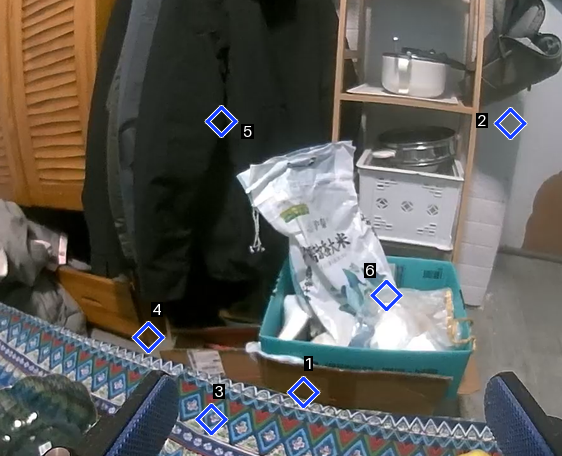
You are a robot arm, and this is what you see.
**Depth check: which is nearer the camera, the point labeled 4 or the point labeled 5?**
point labeled 5

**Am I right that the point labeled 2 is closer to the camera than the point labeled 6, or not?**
no

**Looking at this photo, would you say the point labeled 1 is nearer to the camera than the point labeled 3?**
no

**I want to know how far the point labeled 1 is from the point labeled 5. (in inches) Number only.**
19.7

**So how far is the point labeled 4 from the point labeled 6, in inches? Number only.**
29.5

